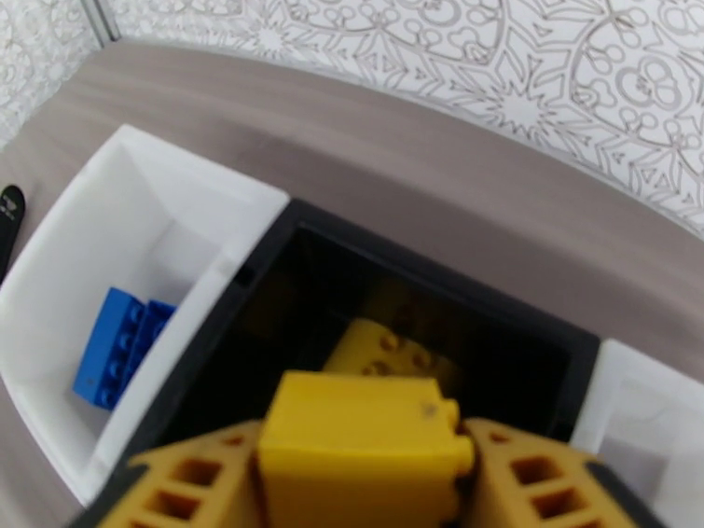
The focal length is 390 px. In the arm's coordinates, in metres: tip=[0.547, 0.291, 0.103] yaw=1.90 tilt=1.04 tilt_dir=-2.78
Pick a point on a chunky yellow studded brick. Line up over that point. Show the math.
Chunky yellow studded brick: at (360, 445)
Where the gripper would land: (378, 440)
Gap right in the image ≈ -0.003 m
Gap up in the image ≈ -0.002 m
Image right, in the arm's axes = (cos(yaw), sin(yaw)) = (cos(1.90), sin(1.90)) = (-0.323, 0.946)
Image up, in the arm's axes = (-sin(yaw), cos(yaw)) = (-0.946, -0.323)
Move = gap right · image right + gap up · image up = -0.003 · (-0.323, 0.946) + (-0.002) · (-0.946, -0.323) = (0.003, -0.002) m
New position = tip + move = (0.547, 0.291) + (0.003, -0.002) = (0.550, 0.289) m
Length of the move = √(0.003² + (-0.002)²) = 0.004 m
Lined up before moving (within 0.02 m)? 0.004 < 0.02, so yes
